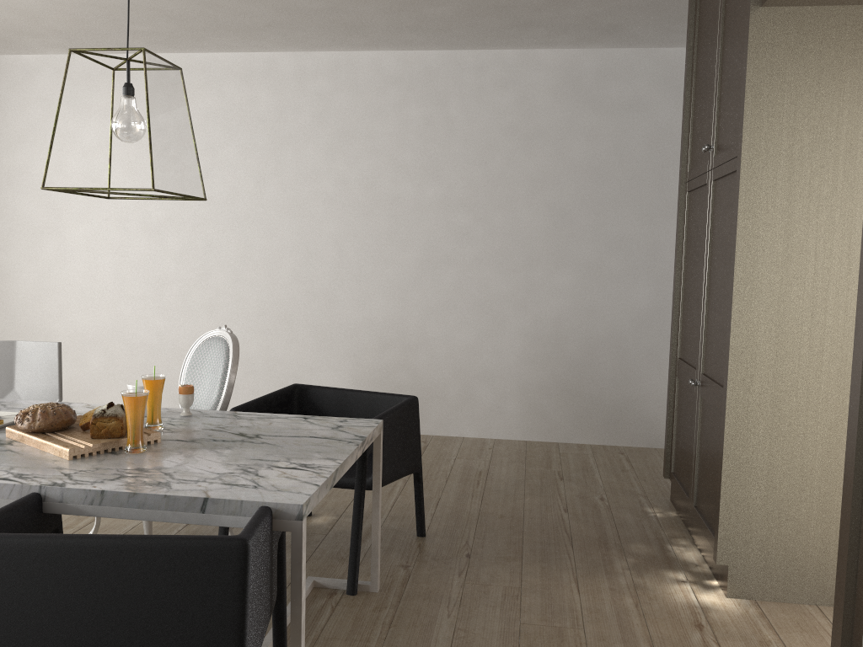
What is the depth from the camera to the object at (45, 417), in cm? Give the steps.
Edges: (14, 420), (76, 415)
Real size across the line of sight ≈ 17.6 cm
Apparent size = √((76 − 14)² + (420 − 415)²) = 62 px
Focal length ≈ 750 px
Distance from the camera = focal length × real size ÷ apparent size = 750 × 17.6 ÷ 62 = 212.9 cm
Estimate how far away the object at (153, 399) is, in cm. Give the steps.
Edges: (153, 375), (153, 429)
Real size across the line of sight ≈ 16.3 cm
Apparent size = 429 − 375 = 54 px
Distance from the camera = focal length × real size ÷ apparent size = 750 × 16.3 ÷ 54 = 226.4 cm
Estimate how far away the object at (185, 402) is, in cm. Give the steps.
Edges: (186, 384), (186, 416)
Real size across the line of sight ≈ 10.4 cm
Apparent size = 416 − 384 = 32 px
Distance from the camera = focal length × real size ÷ apparent size = 750 × 10.4 ÷ 32 = 243.8 cm
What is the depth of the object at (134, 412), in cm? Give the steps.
Edges: (136, 380), (136, 452)
Real size across the line of sight ≈ 19.2 cm
Apparent size = 452 − 380 = 72 px
Distance from the camera = focal length × real size ÷ apparent size = 750 × 19.2 ÷ 72 = 200.0 cm
